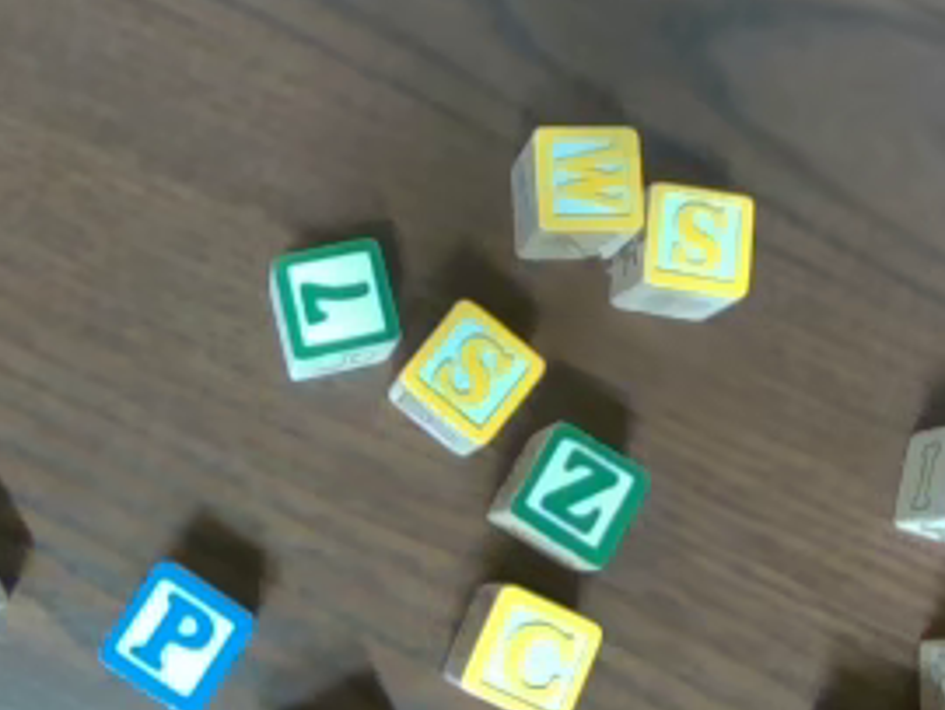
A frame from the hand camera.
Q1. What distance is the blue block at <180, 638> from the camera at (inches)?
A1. Approximately 11.5 inches

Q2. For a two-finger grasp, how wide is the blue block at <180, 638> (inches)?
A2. Approximately 1.2 inches

